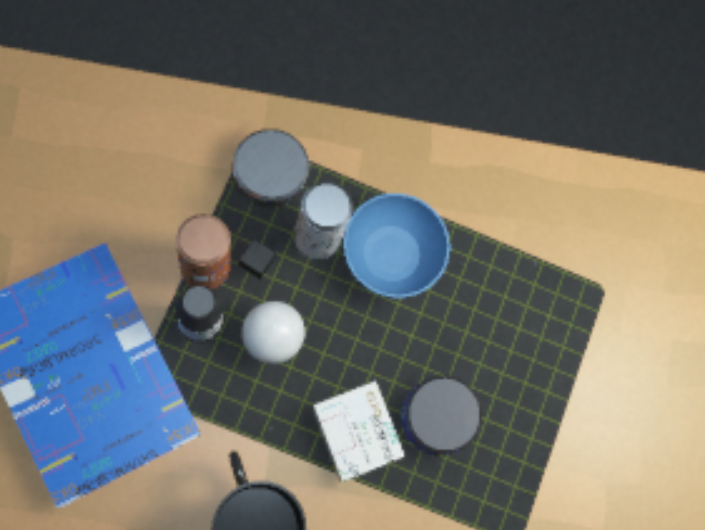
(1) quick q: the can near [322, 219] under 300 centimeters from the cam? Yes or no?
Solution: yes
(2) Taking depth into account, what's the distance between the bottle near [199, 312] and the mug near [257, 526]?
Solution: 24 centimeters
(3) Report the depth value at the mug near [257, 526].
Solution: 122 centimeters
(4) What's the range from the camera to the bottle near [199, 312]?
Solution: 115 centimeters
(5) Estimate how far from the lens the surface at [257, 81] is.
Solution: 208 centimeters
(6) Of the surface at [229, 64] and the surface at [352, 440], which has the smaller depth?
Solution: the surface at [352, 440]
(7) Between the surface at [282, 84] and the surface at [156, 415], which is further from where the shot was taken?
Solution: the surface at [282, 84]
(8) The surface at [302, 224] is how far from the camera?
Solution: 120 centimeters
